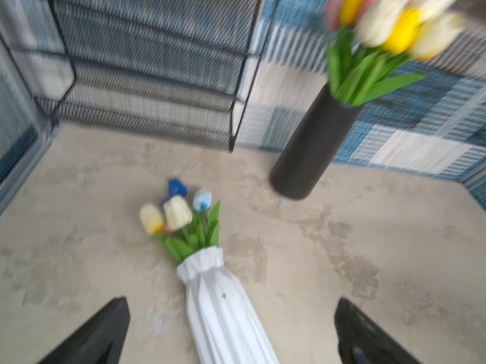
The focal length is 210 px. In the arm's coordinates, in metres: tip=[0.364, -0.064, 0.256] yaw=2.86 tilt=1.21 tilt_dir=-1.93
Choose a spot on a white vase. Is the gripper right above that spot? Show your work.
White vase: at (227, 324)
Spot straight below the gripper: (188, 363)
Error right in the picture ≈ 0.037 m
Error up in the picture ≈ 0.028 m
Picture right, in the arm's axes = (cos(yaw), sin(yaw)) = (cos(2.86), sin(2.86)) = (-0.961, 0.278)
Picture up, in the arm's axes = (-sin(yaw), cos(yaw)) = (-0.278, -0.961)
Move = error right · picture right + error up · picture up = 0.037 · (-0.961, 0.278) + 0.028 · (-0.278, -0.961) = (-0.043, -0.017) m
Goal = tip + move = (0.364, -0.064) + (-0.043, -0.017) = (0.321, -0.081) m
Distance to move = √((-0.043)² + (-0.017)²) = 0.046 m
Lined up (within 0.02 m)? 0.046 ≥ 0.02, so no
